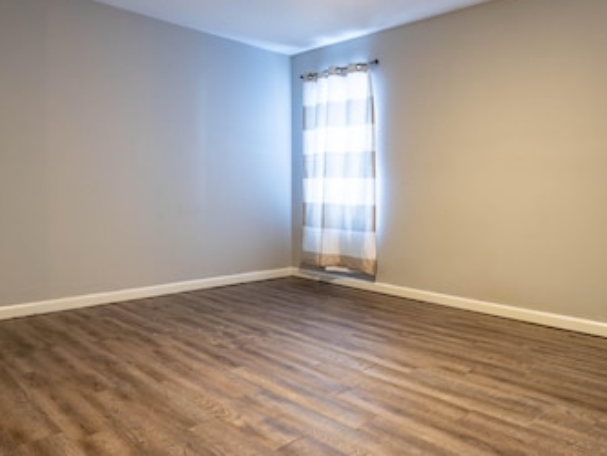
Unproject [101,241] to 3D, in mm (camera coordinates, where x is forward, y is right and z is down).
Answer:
(4211, -1587, 81)

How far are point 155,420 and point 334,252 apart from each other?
2720mm

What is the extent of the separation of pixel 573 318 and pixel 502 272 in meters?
0.60

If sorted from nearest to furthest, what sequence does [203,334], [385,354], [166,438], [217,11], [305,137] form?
[166,438], [385,354], [203,334], [217,11], [305,137]

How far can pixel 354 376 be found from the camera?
239 centimetres

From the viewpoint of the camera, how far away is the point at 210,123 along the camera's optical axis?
467cm

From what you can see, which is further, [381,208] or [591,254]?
[381,208]

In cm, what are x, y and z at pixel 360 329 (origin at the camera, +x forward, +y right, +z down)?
(319, 43, 69)

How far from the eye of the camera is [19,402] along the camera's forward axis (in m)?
2.40

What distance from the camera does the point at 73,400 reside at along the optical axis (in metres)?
2.37

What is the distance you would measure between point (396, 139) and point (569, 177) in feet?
5.35

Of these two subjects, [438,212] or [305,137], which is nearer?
[438,212]

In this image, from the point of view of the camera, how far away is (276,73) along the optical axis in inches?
198

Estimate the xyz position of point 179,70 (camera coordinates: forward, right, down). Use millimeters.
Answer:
(4430, -1086, -1489)

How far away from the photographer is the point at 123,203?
4.28 meters

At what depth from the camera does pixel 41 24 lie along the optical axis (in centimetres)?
381

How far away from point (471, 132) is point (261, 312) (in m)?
2.20

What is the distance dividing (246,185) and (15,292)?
2.04 meters

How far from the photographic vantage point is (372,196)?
4.20 m

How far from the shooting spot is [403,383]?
2.24 metres

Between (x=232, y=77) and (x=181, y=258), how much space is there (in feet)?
6.07

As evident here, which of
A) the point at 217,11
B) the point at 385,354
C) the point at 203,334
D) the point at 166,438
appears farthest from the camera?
the point at 217,11

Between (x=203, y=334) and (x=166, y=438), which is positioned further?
(x=203, y=334)
